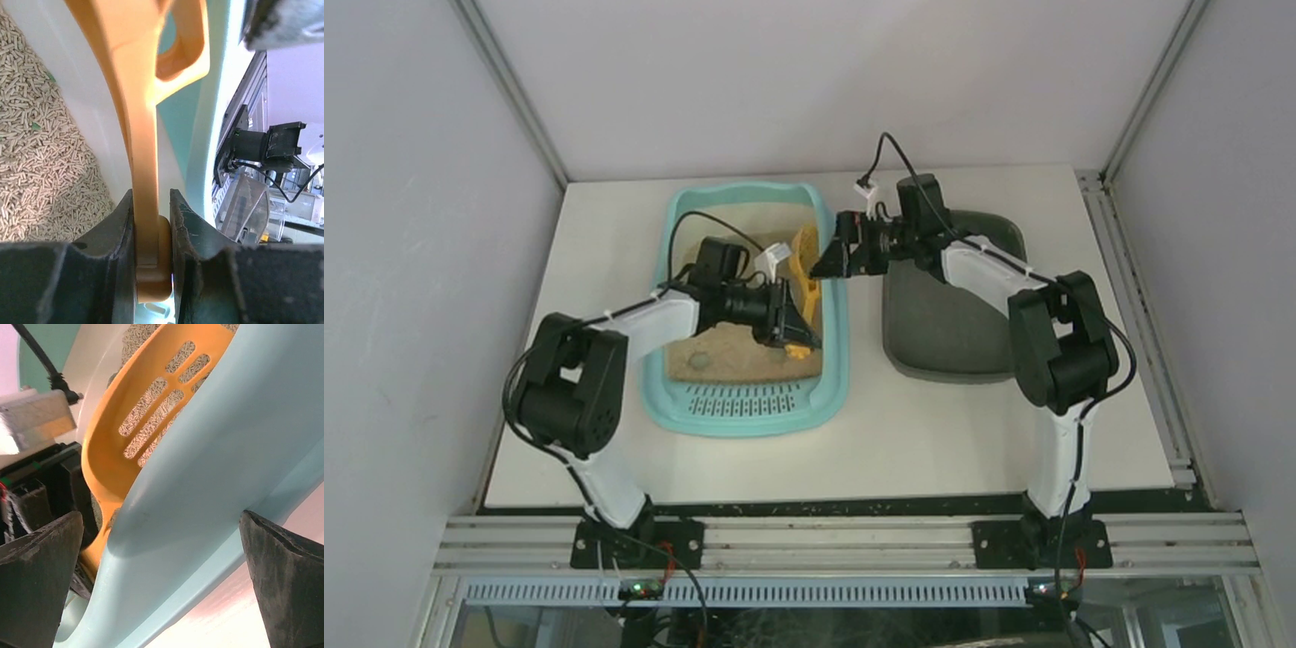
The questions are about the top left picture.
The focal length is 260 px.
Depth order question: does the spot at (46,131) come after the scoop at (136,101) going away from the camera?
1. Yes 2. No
1
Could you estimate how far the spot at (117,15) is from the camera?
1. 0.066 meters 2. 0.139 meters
1
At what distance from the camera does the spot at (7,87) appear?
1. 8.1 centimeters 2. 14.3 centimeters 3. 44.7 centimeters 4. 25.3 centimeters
2
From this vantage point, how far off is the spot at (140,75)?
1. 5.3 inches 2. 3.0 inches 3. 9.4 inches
2
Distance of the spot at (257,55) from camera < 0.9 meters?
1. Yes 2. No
1
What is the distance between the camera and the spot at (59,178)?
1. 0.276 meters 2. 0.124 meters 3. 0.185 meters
3
